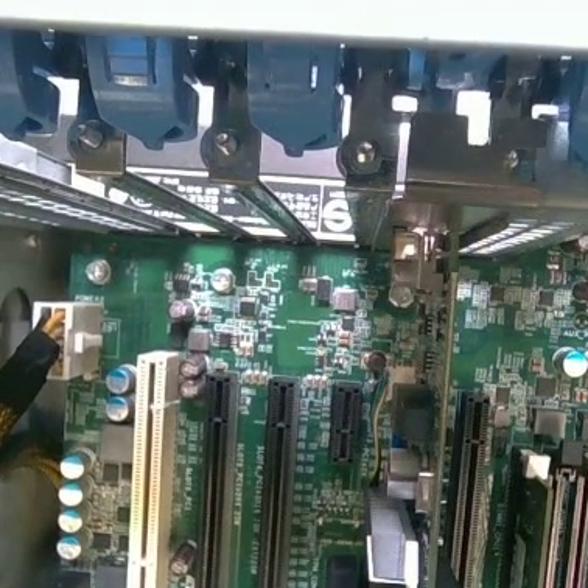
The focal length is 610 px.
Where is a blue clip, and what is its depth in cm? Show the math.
Location: (294, 95)
Edges: (248, 98), (340, 99)
Span in the image = sqrt((340 - 248)^2 + (99 - 98)^2) = 92 px
True span: about 1.2 cm
Depth = focal length * true span / span in the image = 610 * 1.2 / 92 = 8.0 cm
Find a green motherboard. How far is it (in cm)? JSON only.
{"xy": [294, 321], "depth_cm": 20.2}
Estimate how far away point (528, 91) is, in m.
0.09
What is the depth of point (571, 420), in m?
0.20
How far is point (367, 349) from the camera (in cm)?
20.2
